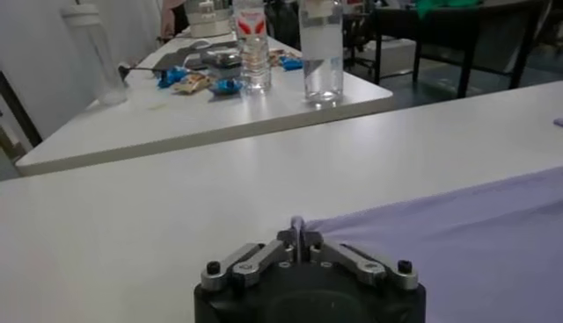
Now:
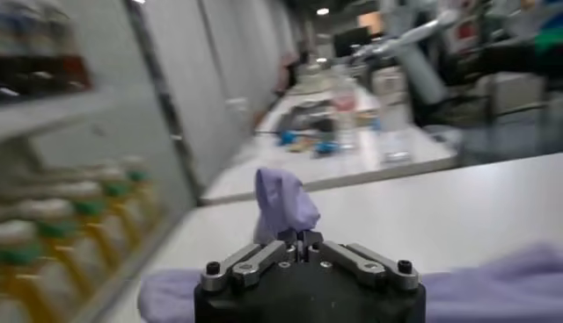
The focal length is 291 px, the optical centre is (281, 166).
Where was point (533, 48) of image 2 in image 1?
[416, 12]
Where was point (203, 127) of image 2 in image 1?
[57, 72]
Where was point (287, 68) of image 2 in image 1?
[172, 10]
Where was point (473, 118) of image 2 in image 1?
hidden
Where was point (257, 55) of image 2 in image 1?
out of view
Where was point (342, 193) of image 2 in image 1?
[258, 145]
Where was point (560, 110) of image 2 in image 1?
[426, 76]
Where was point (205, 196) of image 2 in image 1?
[28, 160]
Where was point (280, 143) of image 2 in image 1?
[163, 84]
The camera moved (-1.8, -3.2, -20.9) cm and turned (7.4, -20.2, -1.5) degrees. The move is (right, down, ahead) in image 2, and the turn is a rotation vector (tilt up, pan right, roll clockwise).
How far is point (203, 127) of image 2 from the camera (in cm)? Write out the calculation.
Same point in image 1: (57, 72)
Lens distortion: small
With the camera's turn undone = (57, 72) rotated by (-7.4, 20.2, 1.5) degrees = (195, 121)
Parallax in x = 195 − 203 = -8 px, too small to triangulate
Depth by eye ≈ 241.0 cm
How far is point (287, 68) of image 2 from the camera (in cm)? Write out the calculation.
Same point in image 1: (172, 10)
Lens distortion: small
With the camera's turn undone = (172, 10) rotated by (-7.4, 20.2, 1.5) degrees = (285, 62)
Parallax in y = 62 − 68 = -6 px, too small to triangulate
Depth by eye ≈ 450.2 cm
